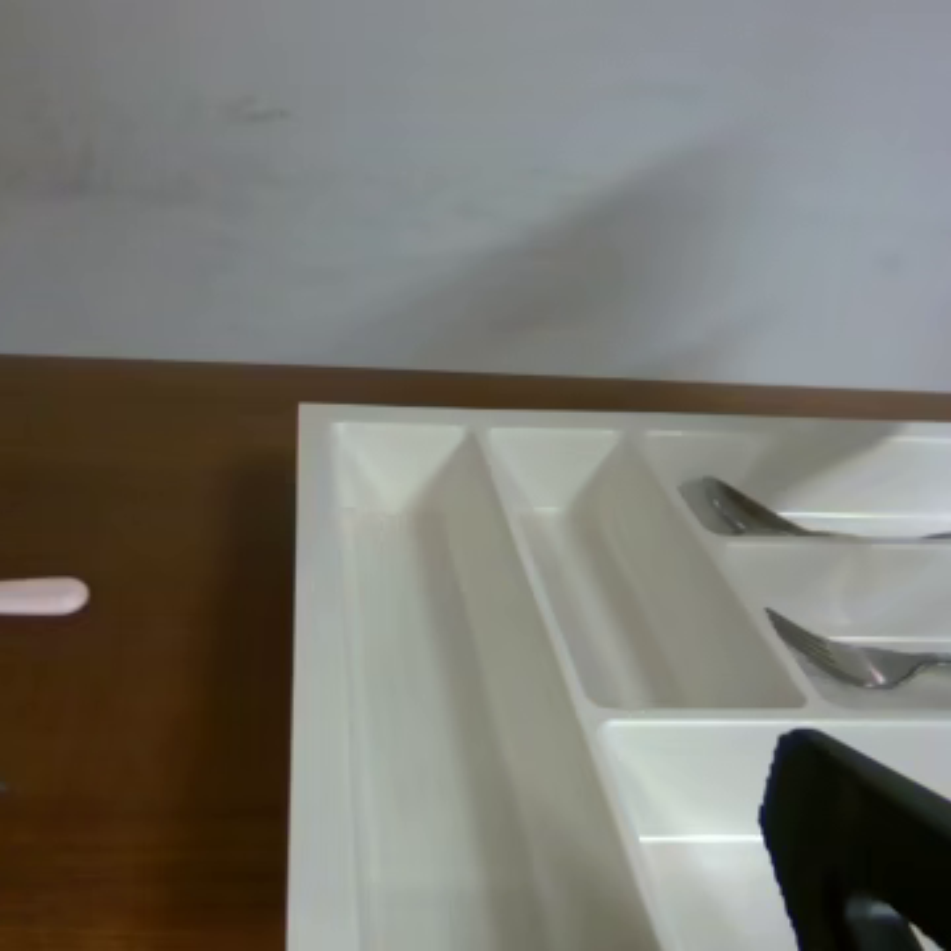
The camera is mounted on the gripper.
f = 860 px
teleop check: sideways distance from claw to the metal spoon at (743, 516)?
Seen from the wrist camera, the metal spoon at (743, 516) is offset from the fingertips by 19.6 centimeters to the right.
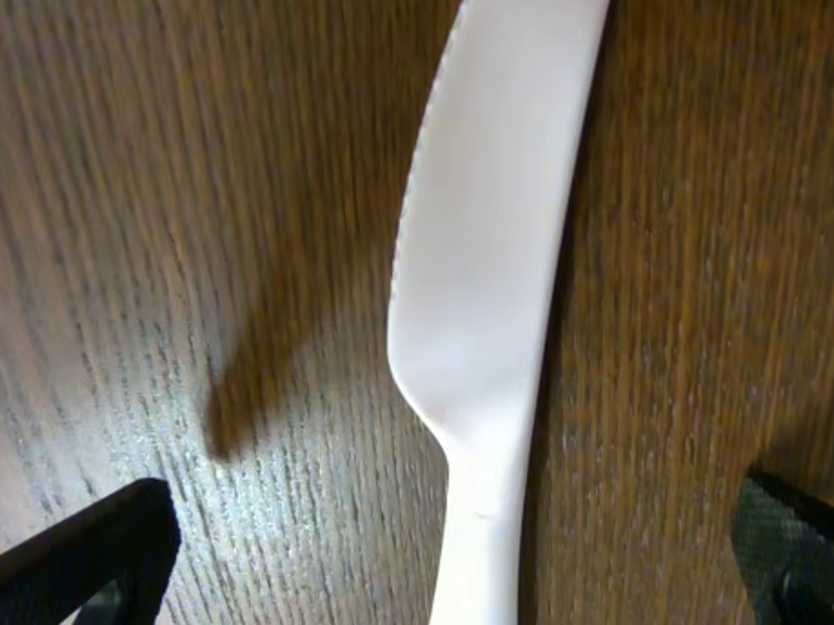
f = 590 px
teleop check: sideways distance from claw to the white plastic knife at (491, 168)?
Seen from the wrist camera, the white plastic knife is offset from the fingertips by 0.5 centimeters to the right.
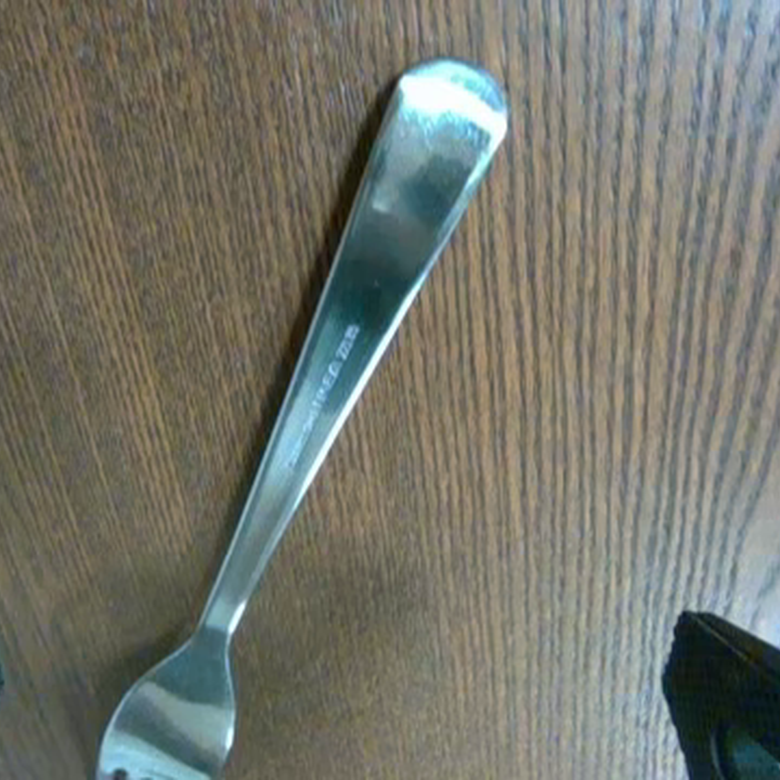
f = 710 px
teleop check: sideways distance from claw to the fork at (167, 737)?
Seen from the wrist camera, the fork at (167, 737) is offset from the fingertips by 3.5 centimeters to the left.
